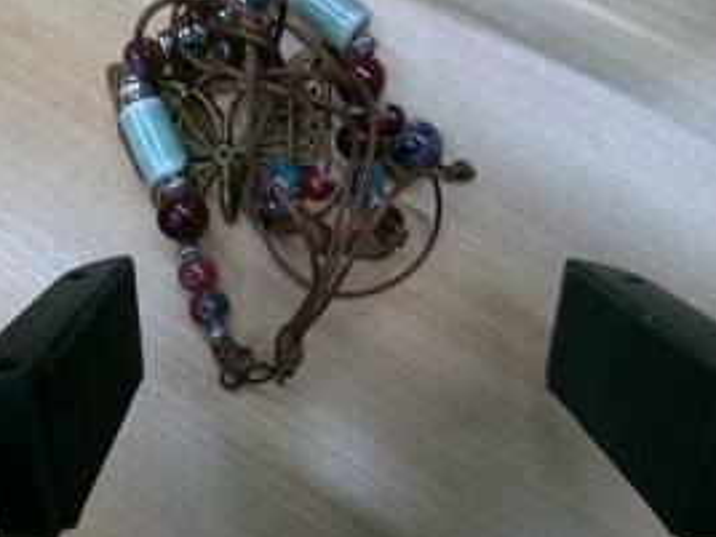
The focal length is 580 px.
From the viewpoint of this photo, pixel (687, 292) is 11.8 cm away.
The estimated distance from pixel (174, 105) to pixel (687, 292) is 10.7 cm.
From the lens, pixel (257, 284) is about 11.9 cm away.
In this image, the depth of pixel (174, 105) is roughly 11.4 cm.
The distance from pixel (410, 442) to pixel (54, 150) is 9.8 cm.
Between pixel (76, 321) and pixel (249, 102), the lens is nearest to pixel (76, 321).
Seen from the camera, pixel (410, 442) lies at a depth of 11.7 cm.
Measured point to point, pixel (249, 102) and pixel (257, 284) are 3.6 cm apart.
